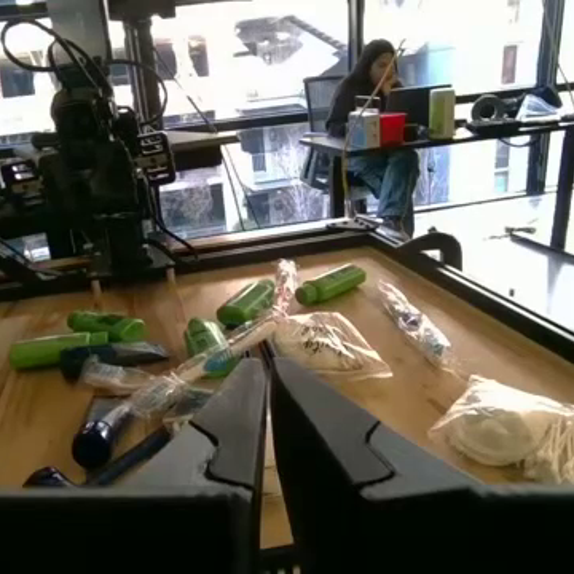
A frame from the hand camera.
Query: Quick check: if the gripper pushes 20 centimetres straight ahead, do the fingertips go beyond the white packet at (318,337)? Answer yes or no.
Result: no
Query: Should the gripper move right or left so that it ends up farther from the white packet?
Result: left
